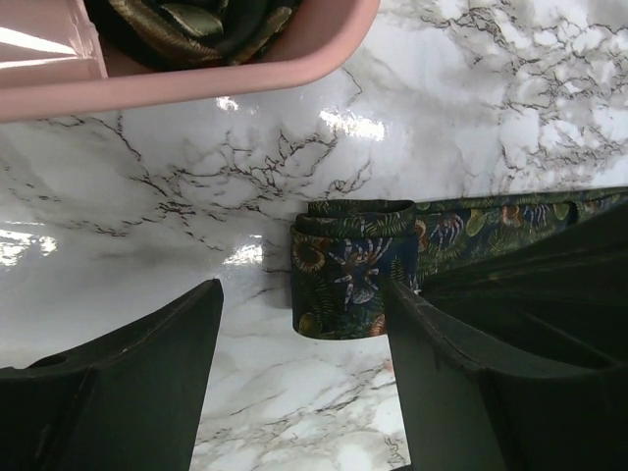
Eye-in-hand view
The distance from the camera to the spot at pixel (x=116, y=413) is 72 mm.
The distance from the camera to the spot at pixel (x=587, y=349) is 133 mm.
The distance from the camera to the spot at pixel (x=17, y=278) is 140 mm.
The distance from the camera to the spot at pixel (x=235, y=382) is 199 mm.
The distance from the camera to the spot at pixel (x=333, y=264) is 166 mm.
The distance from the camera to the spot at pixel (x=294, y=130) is 177 mm.
